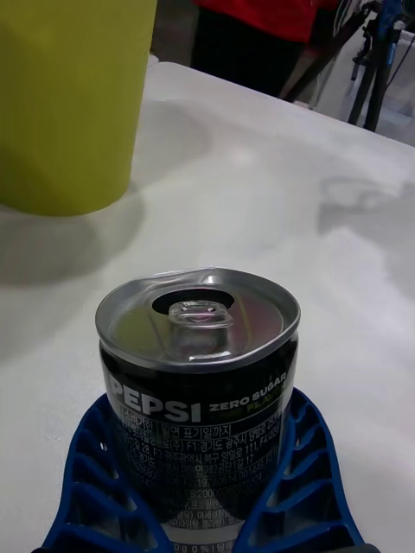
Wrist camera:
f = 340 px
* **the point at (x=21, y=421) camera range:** 216mm
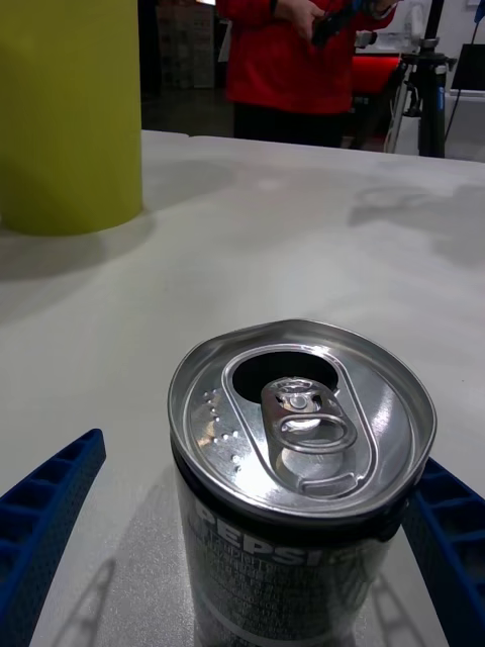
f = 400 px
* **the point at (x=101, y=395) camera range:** 223mm
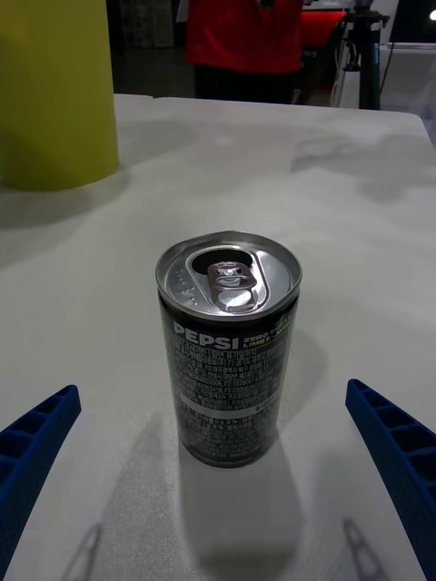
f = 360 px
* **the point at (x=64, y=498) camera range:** 166mm
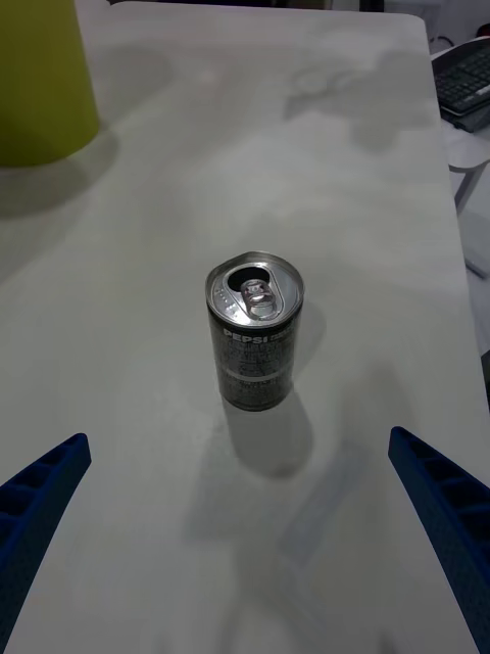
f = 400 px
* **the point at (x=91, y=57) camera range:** 647mm
